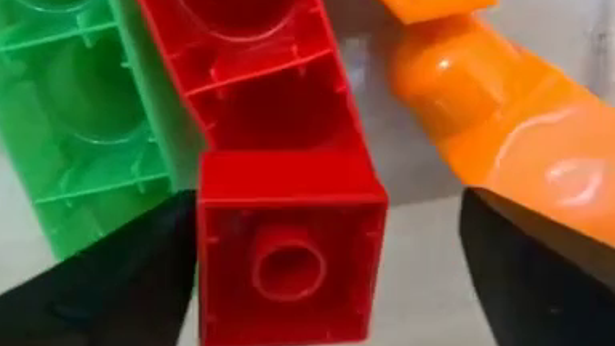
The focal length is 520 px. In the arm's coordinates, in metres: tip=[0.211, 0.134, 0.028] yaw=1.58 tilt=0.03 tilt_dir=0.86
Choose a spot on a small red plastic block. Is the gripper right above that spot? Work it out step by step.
Small red plastic block: pixel (268, 202)
Spot straight below the gripper: (334, 209)
Offset right in the image: about -0.013 m
Offset up in the image: about 0.015 m
Image right, in the arm's axes = (cos(yaw), sin(yaw)) = (cos(1.58), sin(1.58)) = (-0.009, 1.000)
Image up, in the arm's axes = (-sin(yaw), cos(yaw)) = (-1.000, -0.009)
Move = offset right * image right + offset up * image up = -0.013 * (-0.009, 1.000) + 0.015 * (-1.000, -0.009) = (-0.015, -0.013) m
Target = tip + move = (0.211, 0.134) + (-0.015, -0.013) = (0.196, 0.121) m
Distance to move = sqrt((-0.015)^2 + (-0.013)^2) = 0.01985 m
Lined up (within 0.02 m)? 0.01985 < 0.02, so yes
